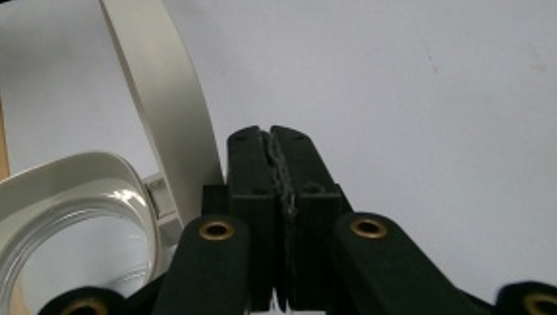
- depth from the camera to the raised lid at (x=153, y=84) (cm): 8.7
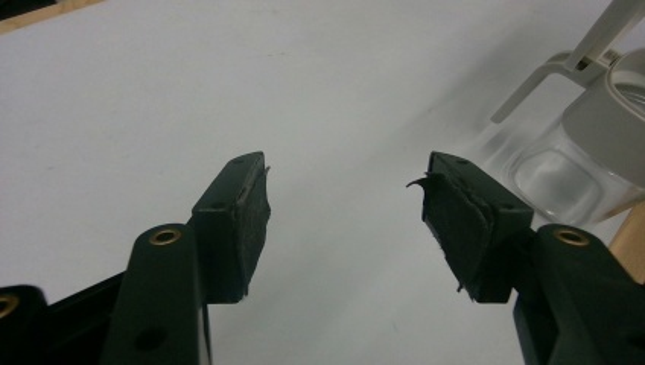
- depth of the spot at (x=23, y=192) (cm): 23.2
